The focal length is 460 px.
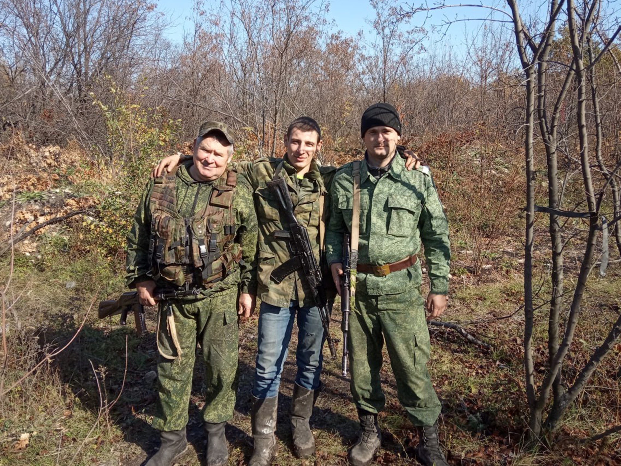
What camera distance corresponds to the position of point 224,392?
9.70 ft

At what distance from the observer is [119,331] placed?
15.7ft

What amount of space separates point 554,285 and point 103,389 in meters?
3.53

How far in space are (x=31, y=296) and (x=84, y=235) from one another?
1513mm

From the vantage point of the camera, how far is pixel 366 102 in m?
12.0

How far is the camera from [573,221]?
6386mm

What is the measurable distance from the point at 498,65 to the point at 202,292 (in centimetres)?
657

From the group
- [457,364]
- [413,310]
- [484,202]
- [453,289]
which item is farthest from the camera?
[484,202]

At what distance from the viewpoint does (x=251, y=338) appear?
4.67m

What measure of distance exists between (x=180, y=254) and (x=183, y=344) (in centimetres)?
61

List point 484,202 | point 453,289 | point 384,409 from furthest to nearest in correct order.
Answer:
point 484,202, point 453,289, point 384,409

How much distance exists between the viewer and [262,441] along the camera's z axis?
295 cm

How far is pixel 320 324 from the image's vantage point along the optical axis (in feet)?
9.76

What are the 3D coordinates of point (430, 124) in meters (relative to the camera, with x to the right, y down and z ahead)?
(3.16, -2.85, 12.19)

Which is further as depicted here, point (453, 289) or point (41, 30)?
point (41, 30)

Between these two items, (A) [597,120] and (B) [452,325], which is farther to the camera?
(B) [452,325]

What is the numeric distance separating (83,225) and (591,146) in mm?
7215

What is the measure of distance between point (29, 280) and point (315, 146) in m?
4.68

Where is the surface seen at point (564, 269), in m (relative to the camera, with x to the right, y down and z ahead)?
(3.53, 0.50, 6.49)

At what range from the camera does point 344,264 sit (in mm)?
2811

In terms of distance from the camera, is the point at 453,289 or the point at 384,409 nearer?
the point at 384,409

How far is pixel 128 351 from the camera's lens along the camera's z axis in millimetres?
4474

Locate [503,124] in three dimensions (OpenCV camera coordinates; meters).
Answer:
(3.23, -1.81, 7.80)
